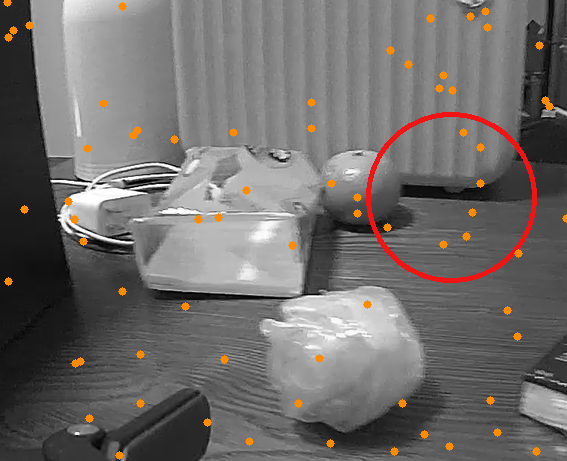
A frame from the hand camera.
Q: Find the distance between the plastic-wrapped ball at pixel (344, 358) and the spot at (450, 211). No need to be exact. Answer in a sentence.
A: I'd say 28 cm.
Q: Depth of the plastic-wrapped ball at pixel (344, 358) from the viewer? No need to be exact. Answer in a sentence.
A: Its depth is about 22 cm.
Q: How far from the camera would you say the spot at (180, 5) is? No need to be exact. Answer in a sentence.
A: It's 49 cm away.
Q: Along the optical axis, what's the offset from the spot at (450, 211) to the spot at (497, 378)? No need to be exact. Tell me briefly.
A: -20 cm, approximately.
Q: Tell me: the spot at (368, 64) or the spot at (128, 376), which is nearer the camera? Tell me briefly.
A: The spot at (128, 376), I think.
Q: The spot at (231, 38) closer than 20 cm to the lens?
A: No.
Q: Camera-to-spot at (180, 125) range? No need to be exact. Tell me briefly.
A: Approximately 54 cm.
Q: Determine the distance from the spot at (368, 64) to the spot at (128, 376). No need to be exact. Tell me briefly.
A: Around 31 cm.
